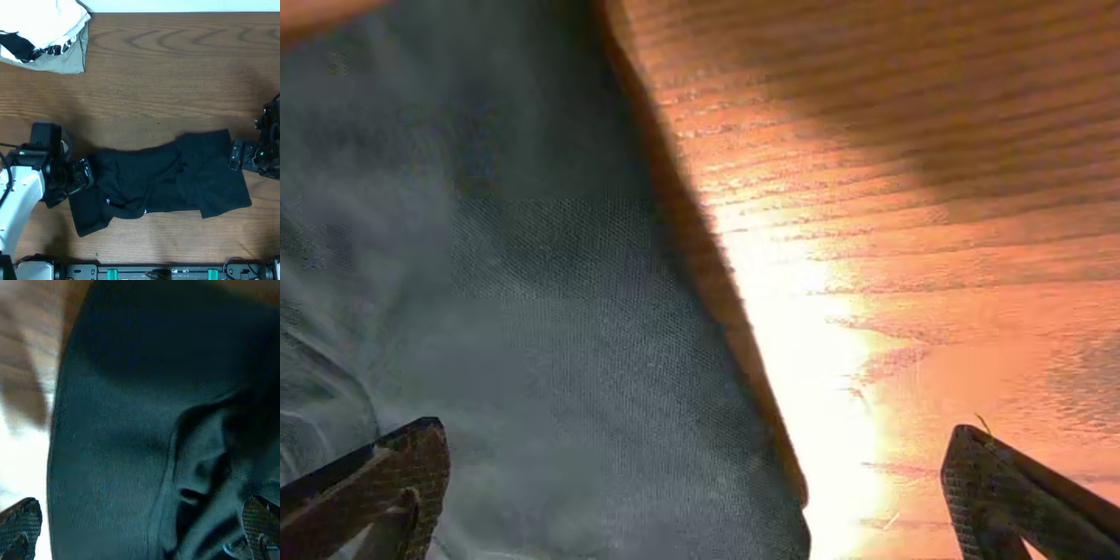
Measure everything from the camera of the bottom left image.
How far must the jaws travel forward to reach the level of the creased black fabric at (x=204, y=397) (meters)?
0.049 meters
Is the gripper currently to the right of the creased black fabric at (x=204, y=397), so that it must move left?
nope
